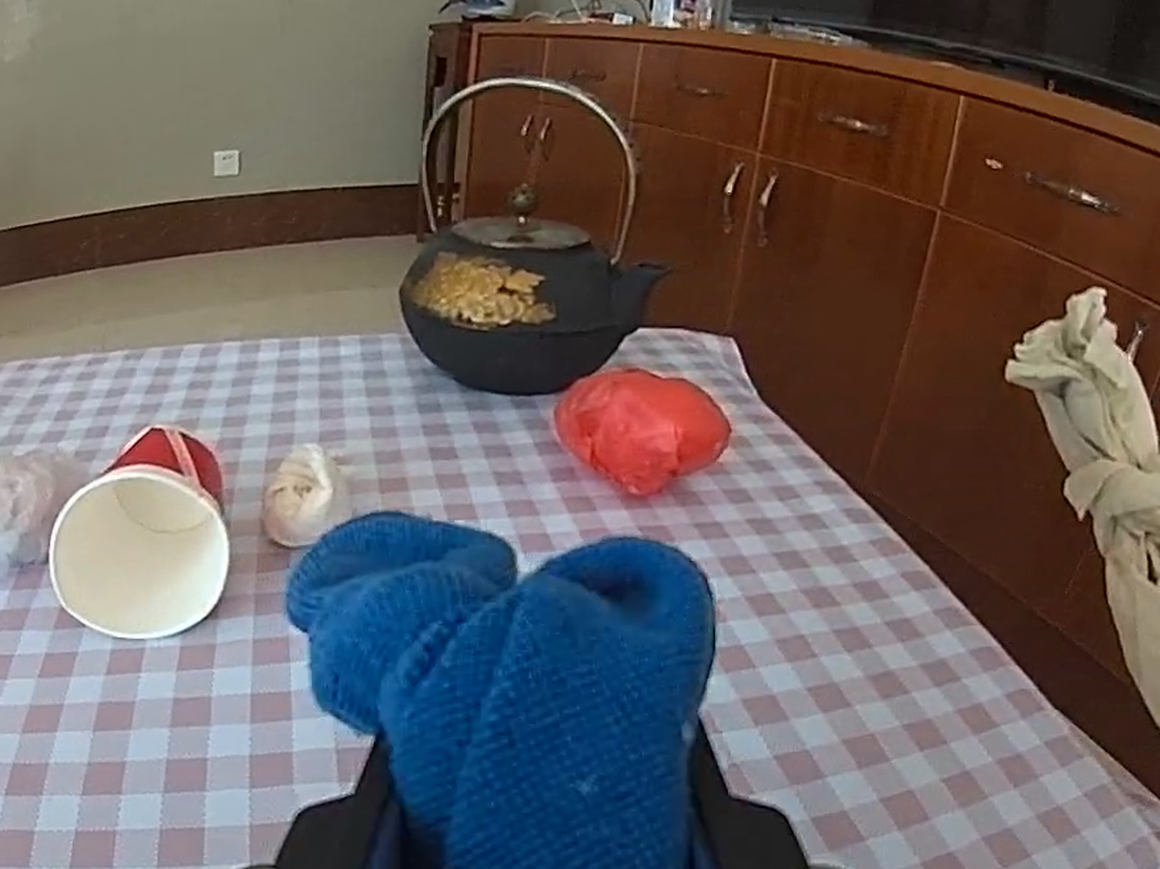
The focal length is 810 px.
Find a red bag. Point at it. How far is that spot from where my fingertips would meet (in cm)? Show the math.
Where the fingertips would meet: pixel (534, 742), depth ≈ 13.1 cm
Red bag: pixel (643, 428), depth ≈ 36.7 cm
Forward = object depth - fingertip depth = 36.7 - 13.1 = 23.6 cm
Right of the fingertips ≈ 5.0 cm
Down from the fingertips ≈ -8.3 cm
Distance = √(forward² + right² + down²) = √(23.6² + 5.0² + (-8.3)²) = 25.5 cm
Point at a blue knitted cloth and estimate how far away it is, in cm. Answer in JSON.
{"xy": [533, 714], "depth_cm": 8.9}
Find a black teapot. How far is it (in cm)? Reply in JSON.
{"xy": [511, 303], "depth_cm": 43.6}
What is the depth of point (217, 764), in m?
0.239
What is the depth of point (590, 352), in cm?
46.8
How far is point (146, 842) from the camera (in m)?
0.209
